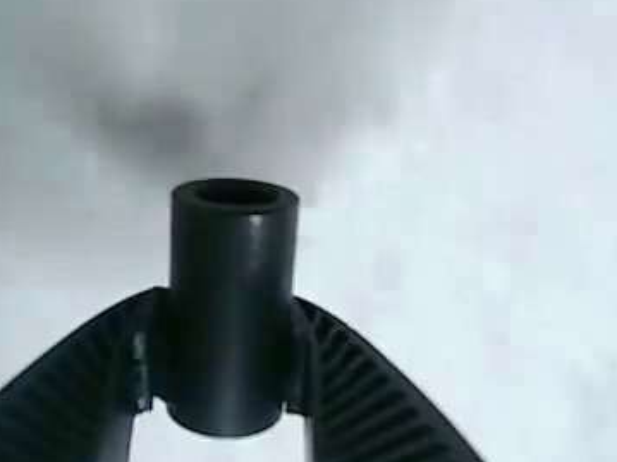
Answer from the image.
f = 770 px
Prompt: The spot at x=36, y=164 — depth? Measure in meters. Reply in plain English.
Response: The distance between the lens and the spot at x=36, y=164 is 0.131 meters.

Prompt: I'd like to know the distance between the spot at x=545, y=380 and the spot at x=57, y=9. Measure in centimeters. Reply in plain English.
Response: Measured point to point, the spot at x=545, y=380 and the spot at x=57, y=9 are 11.3 centimeters apart.

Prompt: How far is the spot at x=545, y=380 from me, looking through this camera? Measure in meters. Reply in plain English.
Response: From where the picture was taken, the spot at x=545, y=380 is about 0.156 meters away.

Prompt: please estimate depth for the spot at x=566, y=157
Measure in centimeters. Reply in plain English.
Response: Looking through the camera, the spot at x=566, y=157 is about 12.9 centimeters away.

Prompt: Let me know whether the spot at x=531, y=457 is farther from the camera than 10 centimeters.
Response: Yes.

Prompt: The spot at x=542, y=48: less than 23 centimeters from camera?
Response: Yes.

